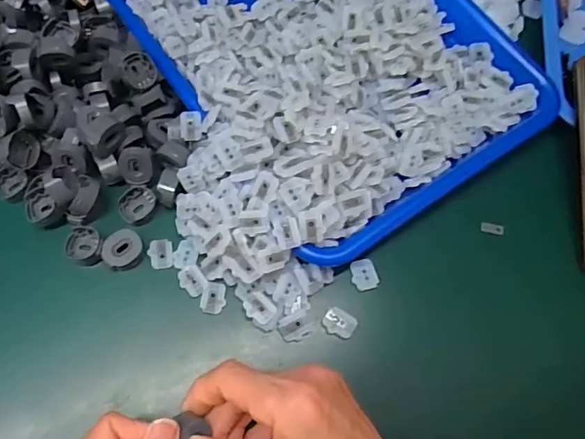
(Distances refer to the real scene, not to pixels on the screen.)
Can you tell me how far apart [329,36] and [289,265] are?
0.19 meters

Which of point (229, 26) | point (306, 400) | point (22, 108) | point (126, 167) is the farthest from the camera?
point (229, 26)

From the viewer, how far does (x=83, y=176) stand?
35.0cm

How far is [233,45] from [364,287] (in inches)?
8.67

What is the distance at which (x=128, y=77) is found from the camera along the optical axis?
1.196 ft

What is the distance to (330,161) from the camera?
34.6 cm

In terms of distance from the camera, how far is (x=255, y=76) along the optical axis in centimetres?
39.4

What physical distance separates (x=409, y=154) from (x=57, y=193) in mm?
257

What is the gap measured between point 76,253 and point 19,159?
0.270 feet

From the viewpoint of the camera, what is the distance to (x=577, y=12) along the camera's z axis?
0.47 metres

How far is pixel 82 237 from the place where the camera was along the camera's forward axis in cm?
34.6

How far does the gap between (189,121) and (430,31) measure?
21.9 cm

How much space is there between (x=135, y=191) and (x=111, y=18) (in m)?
0.16

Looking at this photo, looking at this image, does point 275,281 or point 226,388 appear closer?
point 226,388

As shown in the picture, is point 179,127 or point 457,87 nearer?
point 179,127

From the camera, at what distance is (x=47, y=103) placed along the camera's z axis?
33.9cm

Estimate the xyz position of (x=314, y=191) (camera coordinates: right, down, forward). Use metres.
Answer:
(0.014, -0.019, 0.339)

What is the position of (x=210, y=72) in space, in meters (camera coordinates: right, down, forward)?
(-0.065, -0.115, 0.376)

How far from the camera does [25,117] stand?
0.32m

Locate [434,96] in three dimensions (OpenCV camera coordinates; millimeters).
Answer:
(113, -99, 408)

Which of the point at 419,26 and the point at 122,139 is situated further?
the point at 419,26

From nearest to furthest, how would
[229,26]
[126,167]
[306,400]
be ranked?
[306,400], [126,167], [229,26]

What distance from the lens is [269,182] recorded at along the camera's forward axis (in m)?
0.34
